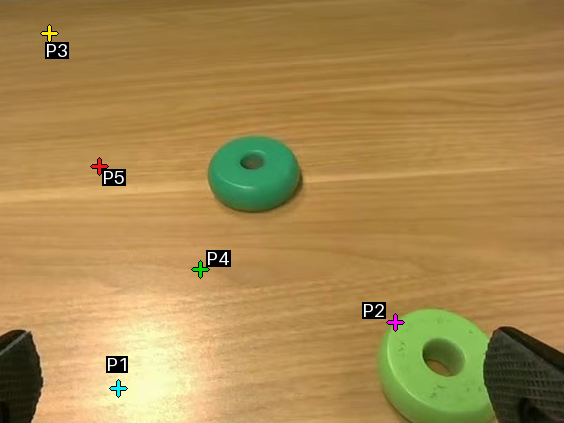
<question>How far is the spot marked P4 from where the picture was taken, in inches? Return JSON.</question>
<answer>{"estimate_in": 10.3}</answer>
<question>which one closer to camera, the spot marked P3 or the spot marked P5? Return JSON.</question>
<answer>{"estimate": "spot marked P5"}</answer>
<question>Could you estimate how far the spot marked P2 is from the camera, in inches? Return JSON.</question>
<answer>{"estimate_in": 8.5}</answer>
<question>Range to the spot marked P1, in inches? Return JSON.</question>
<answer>{"estimate_in": 8.4}</answer>
